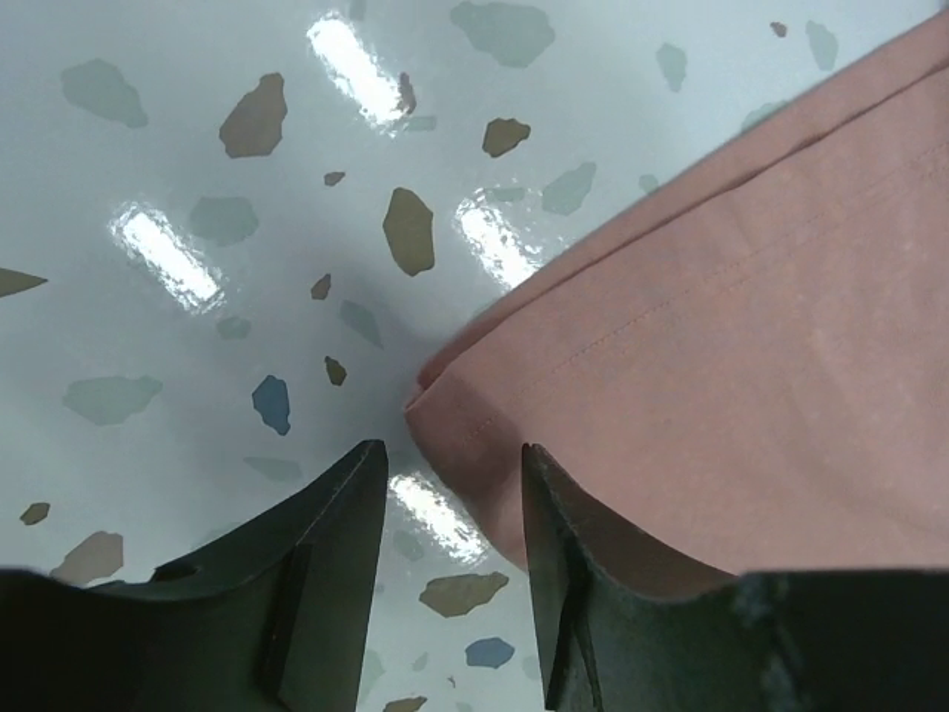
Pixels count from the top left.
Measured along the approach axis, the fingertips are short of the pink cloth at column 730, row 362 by 3.3cm.
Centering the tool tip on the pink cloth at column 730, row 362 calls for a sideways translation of 8.2cm right.
